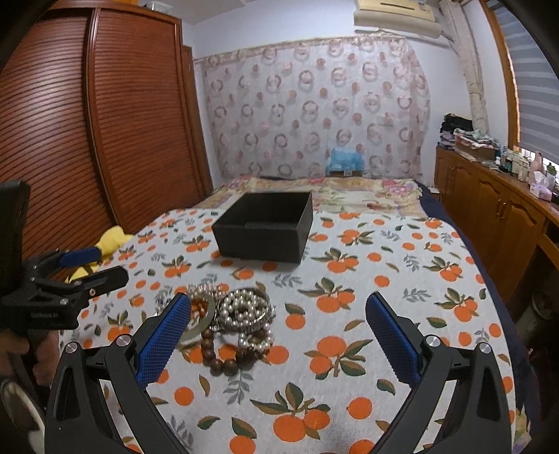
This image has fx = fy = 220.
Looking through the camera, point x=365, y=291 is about 9.3 in away.
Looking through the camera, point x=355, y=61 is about 56.8 in away.
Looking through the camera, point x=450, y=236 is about 11.5 in away.
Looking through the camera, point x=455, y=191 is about 53.4 in away.
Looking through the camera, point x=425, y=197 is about 43.4 in away.
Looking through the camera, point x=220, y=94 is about 75.0 in away.
